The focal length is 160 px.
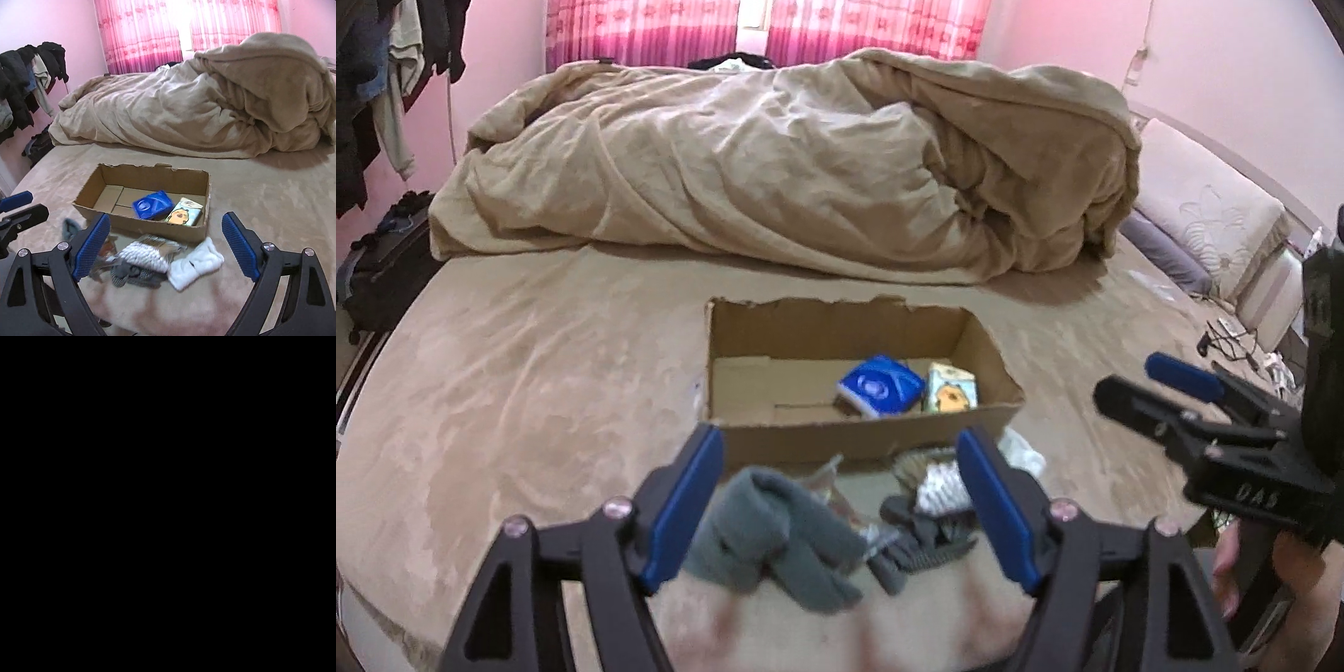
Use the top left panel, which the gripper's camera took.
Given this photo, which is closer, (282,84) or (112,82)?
(282,84)

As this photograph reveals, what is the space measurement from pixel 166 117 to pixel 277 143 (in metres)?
0.355

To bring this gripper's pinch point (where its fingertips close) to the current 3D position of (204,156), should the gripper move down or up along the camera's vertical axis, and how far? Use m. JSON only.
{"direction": "up", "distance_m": 0.072}

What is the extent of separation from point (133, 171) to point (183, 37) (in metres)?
2.700

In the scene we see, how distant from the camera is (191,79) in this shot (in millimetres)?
531

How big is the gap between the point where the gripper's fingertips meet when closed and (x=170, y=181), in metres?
0.205

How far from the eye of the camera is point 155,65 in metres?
2.298

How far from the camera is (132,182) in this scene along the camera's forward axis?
363 mm

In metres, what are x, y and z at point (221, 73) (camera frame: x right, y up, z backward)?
(0.157, 0.276, -0.391)

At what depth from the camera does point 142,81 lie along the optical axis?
0.634 meters

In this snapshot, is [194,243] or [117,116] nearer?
[194,243]

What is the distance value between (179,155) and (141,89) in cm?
32.9

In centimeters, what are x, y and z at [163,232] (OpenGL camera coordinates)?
(-0.8, -10.7, -24.9)

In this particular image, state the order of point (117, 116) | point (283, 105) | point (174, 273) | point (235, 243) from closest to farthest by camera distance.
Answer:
point (235, 243)
point (174, 273)
point (283, 105)
point (117, 116)

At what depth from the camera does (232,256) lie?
0.228 metres

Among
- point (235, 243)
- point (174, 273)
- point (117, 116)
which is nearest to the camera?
point (235, 243)

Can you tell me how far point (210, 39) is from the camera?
183.9 centimetres

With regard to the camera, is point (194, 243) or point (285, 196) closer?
point (194, 243)

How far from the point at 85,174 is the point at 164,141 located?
0.271 meters

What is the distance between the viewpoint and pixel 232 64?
1.014 ft

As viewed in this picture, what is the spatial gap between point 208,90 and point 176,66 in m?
0.327

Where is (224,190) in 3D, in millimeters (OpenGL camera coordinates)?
(131, -51, -351)

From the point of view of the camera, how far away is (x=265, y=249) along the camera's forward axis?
2.58 inches

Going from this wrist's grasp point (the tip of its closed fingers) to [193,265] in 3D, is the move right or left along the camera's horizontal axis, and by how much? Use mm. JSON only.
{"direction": "right", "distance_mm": 40}

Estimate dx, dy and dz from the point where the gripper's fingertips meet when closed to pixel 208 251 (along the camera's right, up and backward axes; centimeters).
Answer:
(6.3, -8.9, -8.6)

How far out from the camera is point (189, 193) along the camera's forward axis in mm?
340

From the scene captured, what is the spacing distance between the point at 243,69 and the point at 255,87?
0.054 meters
